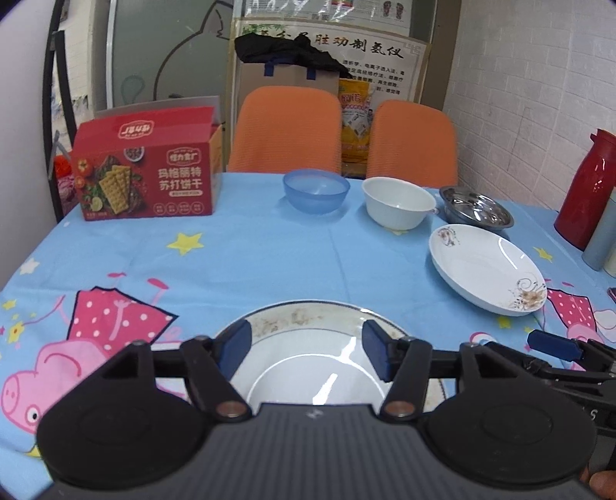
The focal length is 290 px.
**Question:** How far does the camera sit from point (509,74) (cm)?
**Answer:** 72.5

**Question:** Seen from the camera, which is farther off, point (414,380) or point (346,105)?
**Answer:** point (346,105)

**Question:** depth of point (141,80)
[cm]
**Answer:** 105.7

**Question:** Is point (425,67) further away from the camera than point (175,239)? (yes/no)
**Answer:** yes

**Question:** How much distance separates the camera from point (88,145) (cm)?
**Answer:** 28.2

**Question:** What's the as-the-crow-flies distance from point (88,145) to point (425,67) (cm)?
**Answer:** 142.0

